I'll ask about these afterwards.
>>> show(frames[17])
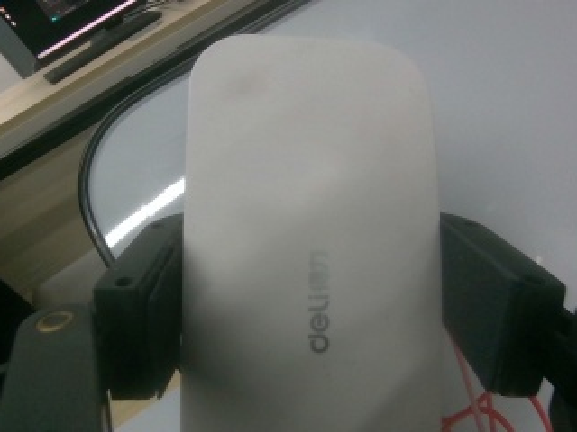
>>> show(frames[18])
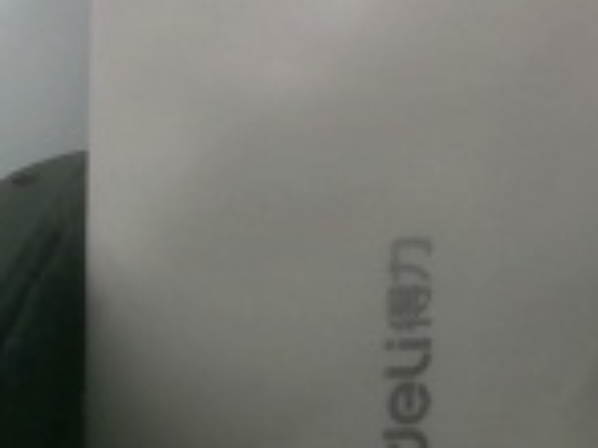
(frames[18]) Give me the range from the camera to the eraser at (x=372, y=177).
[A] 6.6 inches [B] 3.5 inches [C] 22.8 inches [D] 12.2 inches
[B]
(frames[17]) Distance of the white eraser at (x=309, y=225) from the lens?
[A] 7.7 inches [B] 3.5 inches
[B]
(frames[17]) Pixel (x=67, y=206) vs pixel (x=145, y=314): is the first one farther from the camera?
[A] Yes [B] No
[A]
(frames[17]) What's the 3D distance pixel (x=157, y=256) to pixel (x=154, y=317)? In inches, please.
0.5 inches
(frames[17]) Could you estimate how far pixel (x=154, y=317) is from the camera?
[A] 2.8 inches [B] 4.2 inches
[A]
